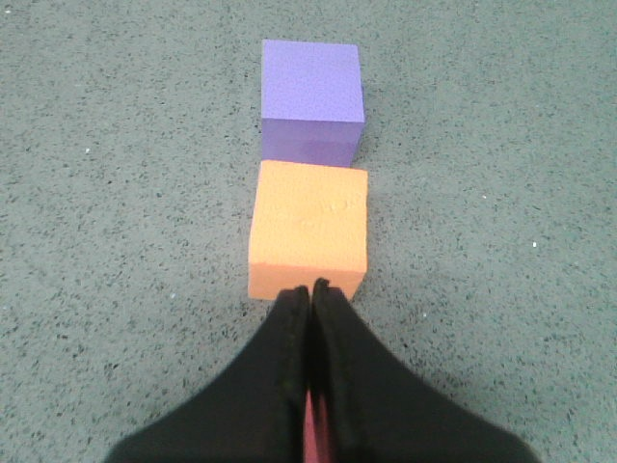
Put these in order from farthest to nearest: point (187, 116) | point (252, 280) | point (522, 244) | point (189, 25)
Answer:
1. point (189, 25)
2. point (187, 116)
3. point (522, 244)
4. point (252, 280)

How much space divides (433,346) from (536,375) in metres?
0.062

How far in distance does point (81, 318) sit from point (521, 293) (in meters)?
0.266

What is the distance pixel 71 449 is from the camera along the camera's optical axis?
9.51 inches

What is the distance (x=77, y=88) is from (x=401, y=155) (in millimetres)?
238

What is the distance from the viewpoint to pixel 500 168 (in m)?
0.346

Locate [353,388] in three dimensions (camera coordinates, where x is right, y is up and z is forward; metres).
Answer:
(0.007, -0.027, 0.073)

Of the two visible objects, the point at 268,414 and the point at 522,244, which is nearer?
the point at 268,414

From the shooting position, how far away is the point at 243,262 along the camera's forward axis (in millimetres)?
295

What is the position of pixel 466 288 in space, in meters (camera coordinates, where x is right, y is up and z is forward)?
(0.099, -0.050, 0.301)

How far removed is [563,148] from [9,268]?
38.5 centimetres

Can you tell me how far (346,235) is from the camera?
0.243 metres

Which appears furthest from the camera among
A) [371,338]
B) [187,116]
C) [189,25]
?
[189,25]

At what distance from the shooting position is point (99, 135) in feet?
1.072

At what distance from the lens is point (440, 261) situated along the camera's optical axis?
0.307 metres

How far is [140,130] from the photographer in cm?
33.2

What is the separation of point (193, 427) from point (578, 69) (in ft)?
1.436

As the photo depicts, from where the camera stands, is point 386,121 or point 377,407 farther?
point 386,121

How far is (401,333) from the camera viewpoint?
0.284 m

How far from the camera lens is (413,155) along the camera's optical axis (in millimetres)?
344

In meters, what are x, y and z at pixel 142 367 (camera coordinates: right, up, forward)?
(-0.092, -0.087, 0.262)

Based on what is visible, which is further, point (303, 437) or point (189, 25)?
point (189, 25)

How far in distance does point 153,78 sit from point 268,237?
0.610 ft
